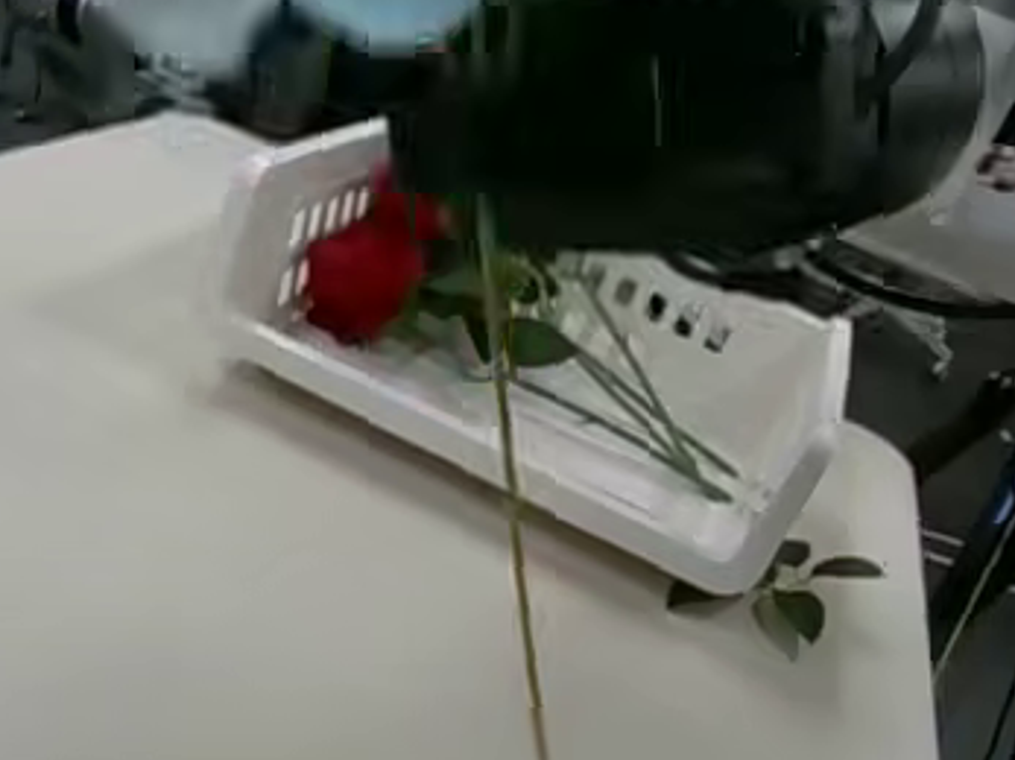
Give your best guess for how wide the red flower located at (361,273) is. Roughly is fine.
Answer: I'd estimate 8 cm.
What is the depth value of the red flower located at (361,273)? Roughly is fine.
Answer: It's about 73 cm away.
